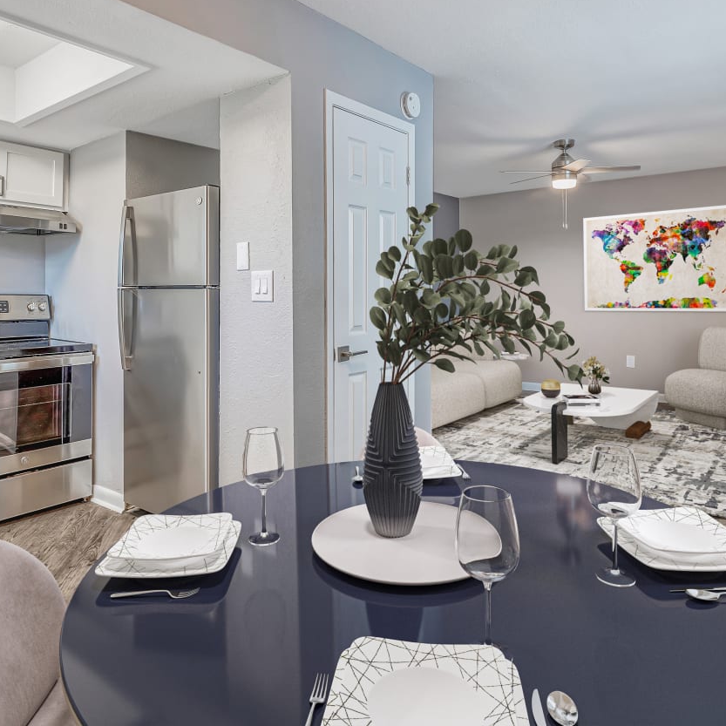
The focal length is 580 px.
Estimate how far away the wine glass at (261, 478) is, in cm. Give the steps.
Endpoints: (260, 427), (269, 545)
True size ≈ 22.9 cm
Size in the image = √((269 - 260)² + (545 - 427)²) = 118 px
Distance = focal length × true size / size in the image = 580 × 22.9 / 118 = 112.6 cm
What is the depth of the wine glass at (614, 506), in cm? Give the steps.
Endpoints: (614, 443), (614, 587)
True size ≈ 25.0 cm
Size in the image = 587 - 443 = 144 px
Distance = focal length × true size / size in the image = 580 × 25.0 / 144 = 100.7 cm
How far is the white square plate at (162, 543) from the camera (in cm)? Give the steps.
Endpoints: (113, 545), (235, 544)
True size ≈ 22.1 cm
Size in the image = √((235 - 113)² + (545 - 544)²) = 122 px
Distance = focal length × true size / size in the image = 580 × 22.1 / 122 = 105.1 cm
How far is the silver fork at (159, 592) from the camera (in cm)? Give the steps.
Endpoints: (109, 596), (197, 593)
True size ≈ 13.6 cm
Size in the image = √((197 - 109)² + (596 - 593)²) = 88 px
Distance = focal length × true size / size in the image = 580 × 13.6 / 88 = 89.6 cm
